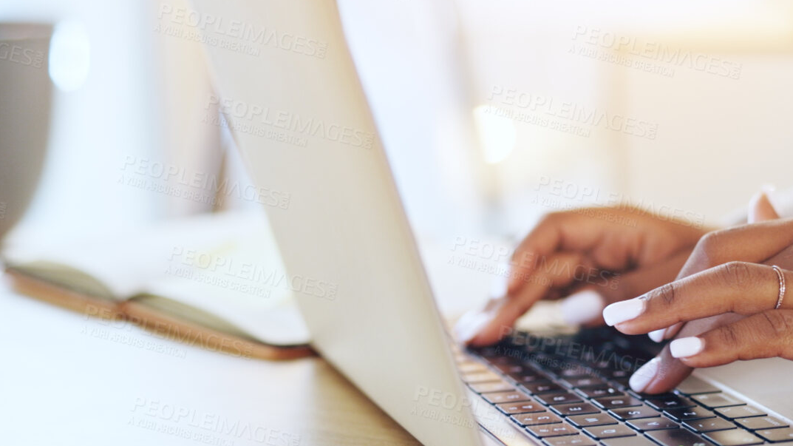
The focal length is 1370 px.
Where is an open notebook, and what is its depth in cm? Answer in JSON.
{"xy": [179, 282], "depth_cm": 72.4}
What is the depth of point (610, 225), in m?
0.703
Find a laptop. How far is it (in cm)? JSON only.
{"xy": [389, 291], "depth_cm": 43.5}
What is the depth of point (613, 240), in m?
0.705
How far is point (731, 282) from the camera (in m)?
0.491
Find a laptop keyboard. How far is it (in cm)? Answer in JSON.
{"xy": [604, 400], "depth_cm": 51.1}
